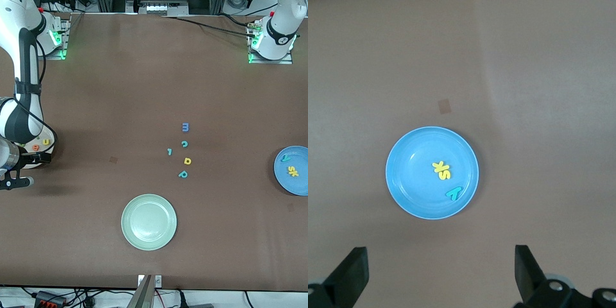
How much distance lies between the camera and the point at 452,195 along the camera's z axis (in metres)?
0.54

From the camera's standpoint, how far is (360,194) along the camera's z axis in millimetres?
560

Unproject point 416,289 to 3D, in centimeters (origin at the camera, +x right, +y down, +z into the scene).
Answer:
(-10.5, 31.1, 56.2)

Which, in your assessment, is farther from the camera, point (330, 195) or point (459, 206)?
point (330, 195)

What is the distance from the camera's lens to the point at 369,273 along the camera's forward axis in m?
0.57

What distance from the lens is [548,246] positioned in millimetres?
541

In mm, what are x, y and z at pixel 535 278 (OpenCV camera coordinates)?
(34, 57, 114)

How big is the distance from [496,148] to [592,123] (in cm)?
20.7

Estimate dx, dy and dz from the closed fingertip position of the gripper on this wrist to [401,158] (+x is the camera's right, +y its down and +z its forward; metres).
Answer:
(-0.119, -0.054, 0.375)

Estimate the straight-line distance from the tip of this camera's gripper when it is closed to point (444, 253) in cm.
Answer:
42.3

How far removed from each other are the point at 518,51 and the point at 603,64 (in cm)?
17.8

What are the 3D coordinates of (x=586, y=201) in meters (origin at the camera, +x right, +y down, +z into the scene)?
(0.267, 0.101, 0.533)

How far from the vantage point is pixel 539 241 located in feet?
1.78

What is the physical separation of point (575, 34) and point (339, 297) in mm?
592

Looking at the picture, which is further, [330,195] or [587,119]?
[330,195]

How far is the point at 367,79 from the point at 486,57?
26.6 centimetres

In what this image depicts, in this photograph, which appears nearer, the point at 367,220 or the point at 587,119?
the point at 587,119

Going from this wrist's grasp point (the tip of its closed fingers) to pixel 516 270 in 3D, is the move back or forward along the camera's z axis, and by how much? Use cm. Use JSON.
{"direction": "back", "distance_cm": 2.0}

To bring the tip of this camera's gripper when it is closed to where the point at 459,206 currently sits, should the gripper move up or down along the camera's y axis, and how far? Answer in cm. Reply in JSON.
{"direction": "down", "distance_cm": 4.9}

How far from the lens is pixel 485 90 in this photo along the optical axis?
534mm

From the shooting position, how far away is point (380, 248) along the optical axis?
22.15 inches

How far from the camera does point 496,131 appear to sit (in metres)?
0.54

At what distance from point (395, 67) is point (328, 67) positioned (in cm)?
15.5

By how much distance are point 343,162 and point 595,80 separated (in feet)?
1.89

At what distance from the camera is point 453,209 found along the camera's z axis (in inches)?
20.92
